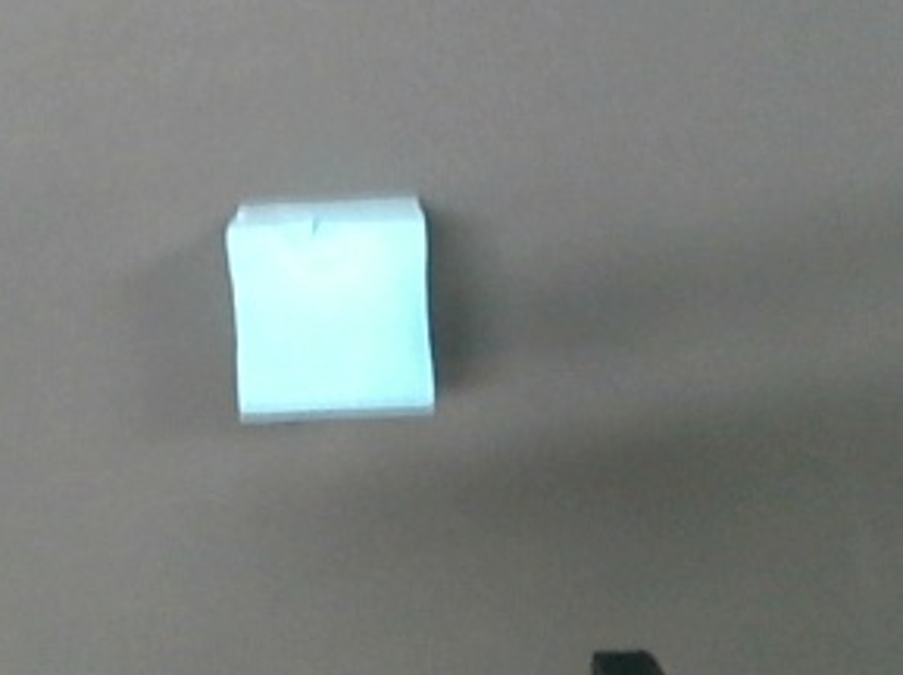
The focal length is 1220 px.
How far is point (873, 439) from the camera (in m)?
0.429
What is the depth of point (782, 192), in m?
0.415
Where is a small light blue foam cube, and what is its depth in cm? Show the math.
Location: (326, 270)
Endpoints: (236, 313), (426, 303)
Size in the image = sqrt((426 - 236)^2 + (313 - 303)^2) = 190 px
Real size ≈ 5.7 cm
Distance = focal length * real size / size in the image = 1220 * 5.7 / 190 = 36.6 cm
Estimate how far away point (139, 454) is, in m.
0.439
